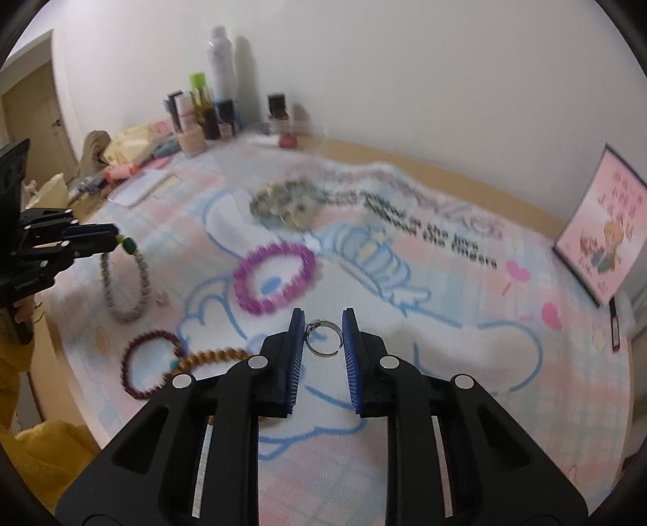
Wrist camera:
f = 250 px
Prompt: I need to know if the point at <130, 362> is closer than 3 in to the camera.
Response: Nope

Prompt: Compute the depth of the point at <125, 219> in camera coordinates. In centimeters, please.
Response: About 25.8 cm

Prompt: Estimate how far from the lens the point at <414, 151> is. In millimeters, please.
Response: About 353 mm

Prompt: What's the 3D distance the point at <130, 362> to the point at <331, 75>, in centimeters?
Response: About 45.3 cm

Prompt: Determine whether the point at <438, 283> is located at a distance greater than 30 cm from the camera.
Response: Nope

